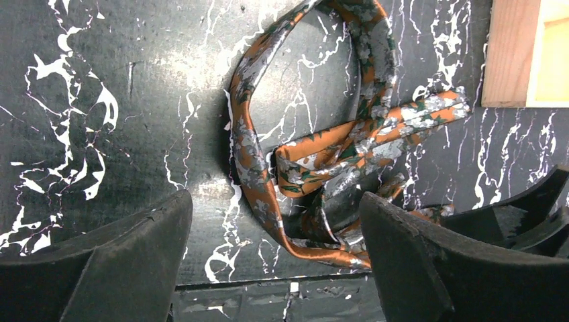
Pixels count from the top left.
Q: distance between the spot at pixel 516,66 and the spot at pixel 427,248 (inches)?
Answer: The vector from the spot at pixel 516,66 to the spot at pixel 427,248 has a length of 14 inches.
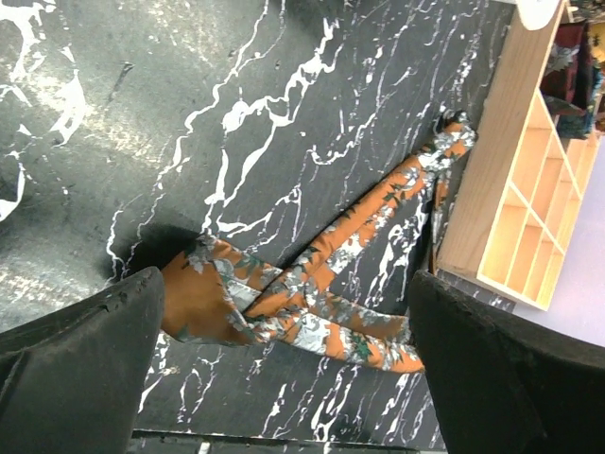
Q: distance between the spot at pixel 199,336 and the spot at pixel 371,244 (inches)?
Answer: The vector from the spot at pixel 199,336 to the spot at pixel 371,244 has a length of 8 inches.
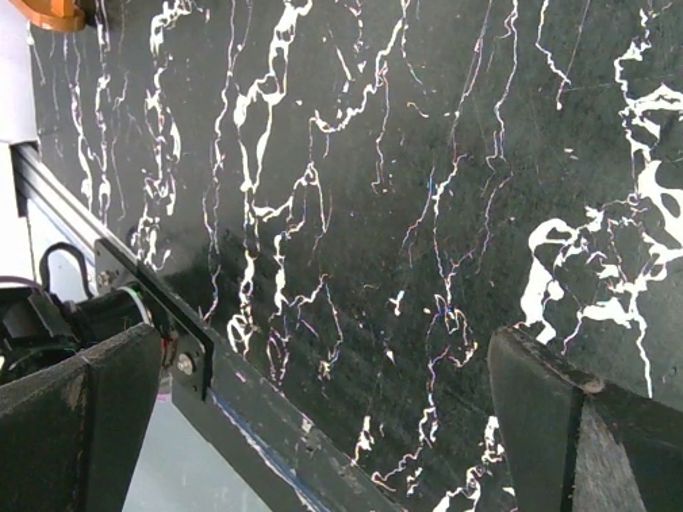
Q: distance between the spot at pixel 29,339 and the spot at pixel 110,351 (inches)?
Answer: The vector from the spot at pixel 29,339 to the spot at pixel 110,351 has a length of 15 inches.
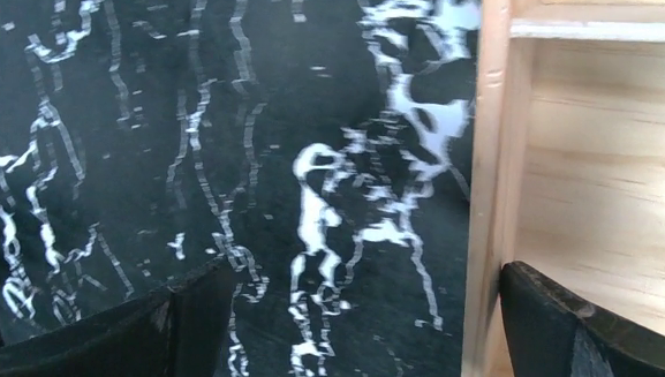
Q: distance between the spot at pixel 662,288 and the spot at pixel 120,352 (inches)?
Answer: The vector from the spot at pixel 662,288 to the spot at pixel 120,352 has a length of 6 inches.
